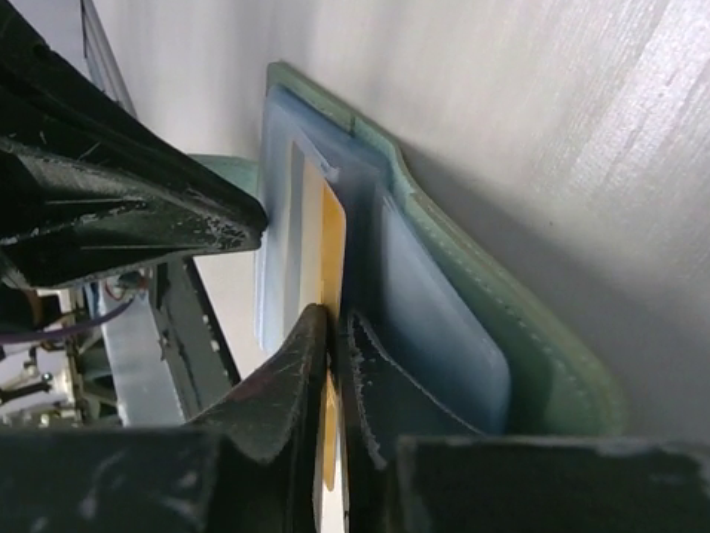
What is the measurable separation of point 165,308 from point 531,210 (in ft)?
1.16

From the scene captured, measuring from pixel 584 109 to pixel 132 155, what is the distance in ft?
0.42

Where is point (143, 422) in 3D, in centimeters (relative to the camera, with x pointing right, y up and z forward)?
(-23.2, -17.1, 64.3)

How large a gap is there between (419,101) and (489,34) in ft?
0.08

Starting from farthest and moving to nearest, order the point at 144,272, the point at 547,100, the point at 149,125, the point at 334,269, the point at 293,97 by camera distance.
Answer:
1. the point at 144,272
2. the point at 149,125
3. the point at 293,97
4. the point at 334,269
5. the point at 547,100

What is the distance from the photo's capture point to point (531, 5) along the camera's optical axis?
0.09 m

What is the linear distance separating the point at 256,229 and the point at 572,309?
10.9 centimetres

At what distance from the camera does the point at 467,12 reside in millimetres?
108

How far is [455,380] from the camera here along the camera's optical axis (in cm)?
11.1

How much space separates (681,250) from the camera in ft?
0.26

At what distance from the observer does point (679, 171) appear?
78 millimetres

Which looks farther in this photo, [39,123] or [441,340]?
[39,123]

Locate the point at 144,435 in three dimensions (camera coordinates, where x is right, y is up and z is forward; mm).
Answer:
(-12, -10, 34)

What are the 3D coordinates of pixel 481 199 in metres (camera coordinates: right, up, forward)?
(0.025, 0.013, 0.113)

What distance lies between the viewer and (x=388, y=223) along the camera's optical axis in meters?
0.13

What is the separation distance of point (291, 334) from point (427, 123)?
53 mm

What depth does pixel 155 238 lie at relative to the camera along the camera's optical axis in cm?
18.7

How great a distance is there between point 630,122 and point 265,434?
0.07 m

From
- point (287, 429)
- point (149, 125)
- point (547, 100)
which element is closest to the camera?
point (287, 429)

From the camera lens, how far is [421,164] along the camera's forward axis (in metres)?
0.13

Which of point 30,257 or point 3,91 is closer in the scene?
point 3,91

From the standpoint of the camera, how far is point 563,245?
0.10 m
